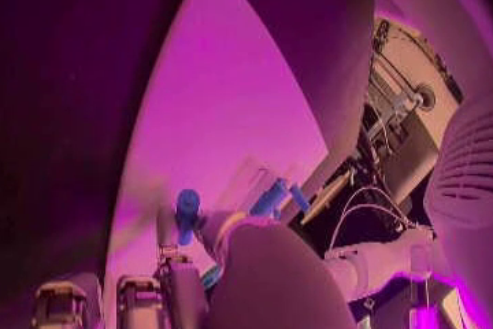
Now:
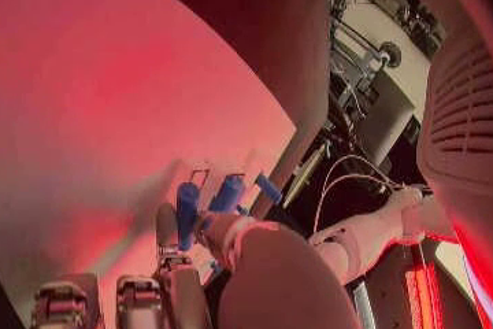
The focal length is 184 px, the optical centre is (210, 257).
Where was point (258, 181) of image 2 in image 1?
[292, 189]
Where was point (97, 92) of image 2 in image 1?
[233, 93]
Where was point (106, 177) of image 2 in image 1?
[214, 148]
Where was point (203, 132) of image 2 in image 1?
[271, 139]
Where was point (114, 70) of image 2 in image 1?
[244, 84]
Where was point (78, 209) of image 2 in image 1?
[191, 163]
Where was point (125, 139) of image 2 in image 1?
[233, 128]
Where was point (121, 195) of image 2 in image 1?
[215, 165]
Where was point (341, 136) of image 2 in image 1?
[366, 167]
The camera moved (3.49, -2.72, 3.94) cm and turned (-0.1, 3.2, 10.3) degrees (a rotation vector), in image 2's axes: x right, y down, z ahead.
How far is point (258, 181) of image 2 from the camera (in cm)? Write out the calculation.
Match in image 1: (292, 189)
Lens distortion: too large to triangulate
Estimated depth ≈ 24.6 cm
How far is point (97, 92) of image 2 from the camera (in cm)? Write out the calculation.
Match in image 1: (233, 93)
Lens distortion: too large to triangulate
Estimated depth ≈ 4.9 cm
